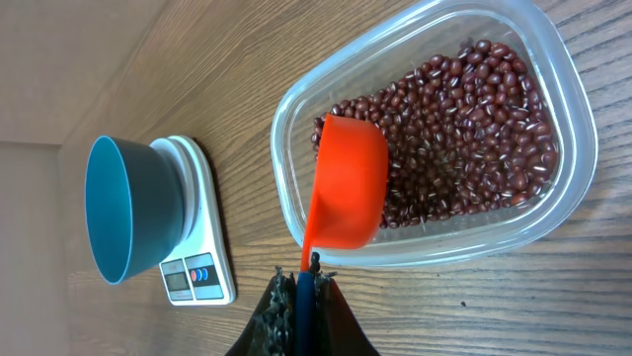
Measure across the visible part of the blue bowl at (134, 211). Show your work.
True size ≈ 14.0 cm
Edge pixels: (134, 142), (134, 274)
Size in pixels = 274 - 142 = 132 px
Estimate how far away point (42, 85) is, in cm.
63.5
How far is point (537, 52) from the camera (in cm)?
12.1
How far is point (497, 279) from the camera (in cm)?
19.5
